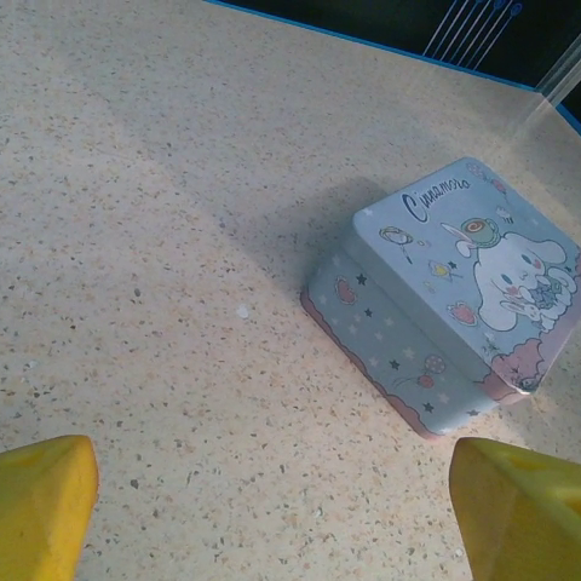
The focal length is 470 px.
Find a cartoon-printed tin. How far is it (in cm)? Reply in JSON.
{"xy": [452, 291], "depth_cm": 25.2}
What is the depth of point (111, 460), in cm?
21.2
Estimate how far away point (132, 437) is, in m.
0.221
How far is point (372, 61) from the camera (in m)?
0.602
